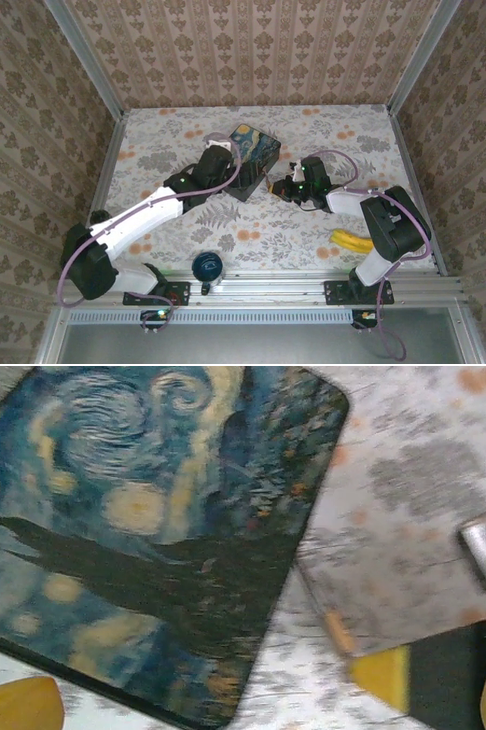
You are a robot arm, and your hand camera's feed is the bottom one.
How far does the Starry Night tin seen at (130, 497) sit to either side of the jaws?
Left by 0.071 meters.
how far ahead of the gripper tips is the Starry Night tin seen at (130, 497) along its axis
Approx. 0.137 meters.
